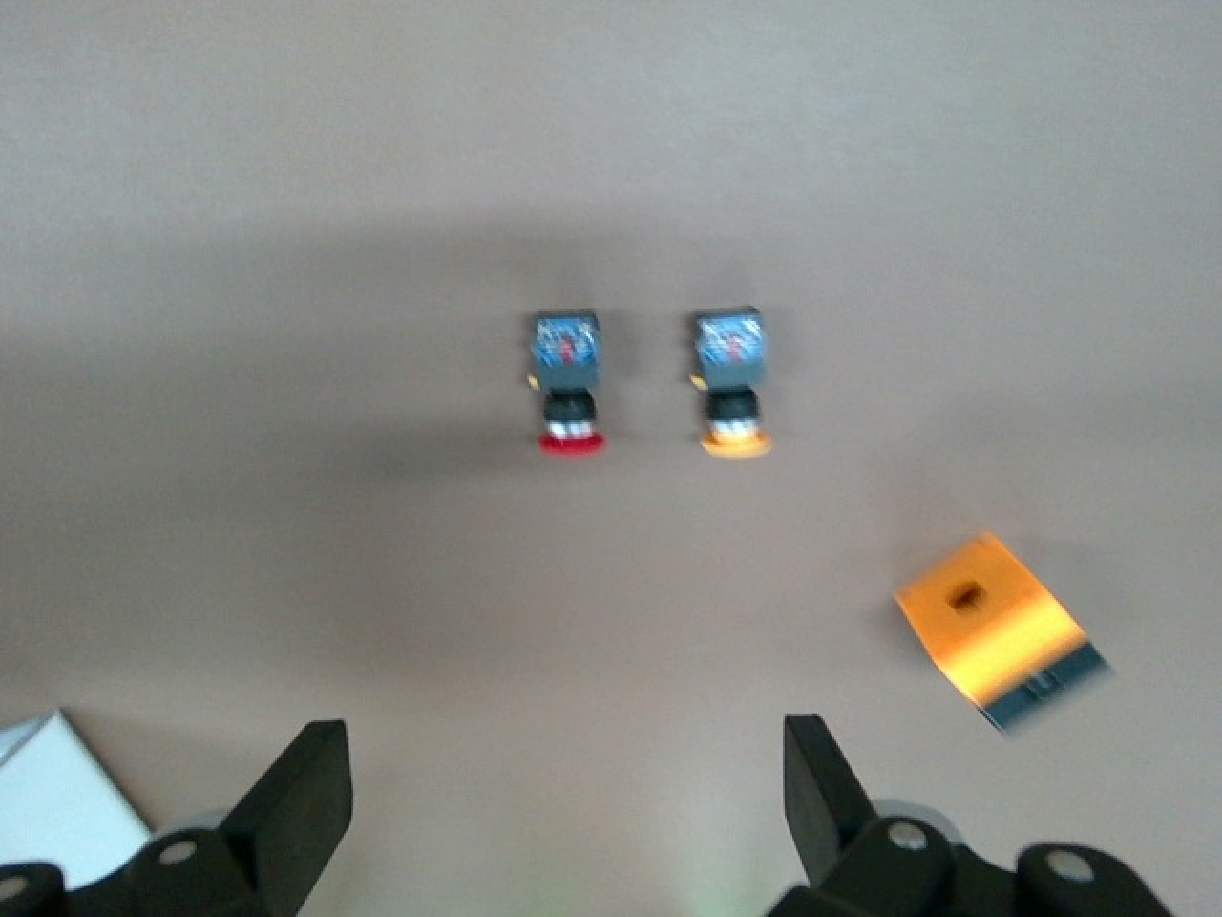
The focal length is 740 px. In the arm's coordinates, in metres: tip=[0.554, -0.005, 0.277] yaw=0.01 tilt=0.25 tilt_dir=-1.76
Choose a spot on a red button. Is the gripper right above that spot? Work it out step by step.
Red button: at (568, 394)
Going straight down, the gripper lands at: (615, 393)
Error right in the picture ≈ -0.025 m
Error up in the picture ≈ 0.005 m
Picture right, in the arm's axes = (cos(yaw), sin(yaw)) = (cos(0.01), sin(0.01)) = (1.000, 0.010)
Picture up, in the arm's axes = (-sin(yaw), cos(yaw)) = (-0.010, 1.000)
Move = error right · picture right + error up · picture up = -0.025 · (1.000, 0.010) + 0.005 · (-0.010, 1.000) = (-0.025, 0.005) m
Goal = tip + move = (0.554, -0.005) + (-0.025, 0.005) = (0.529, 0.000) m
Distance to move = √((-0.025)² + 0.005²) = 0.025 m
Lined up (within 0.02 m)? 0.025 ≥ 0.02, so no
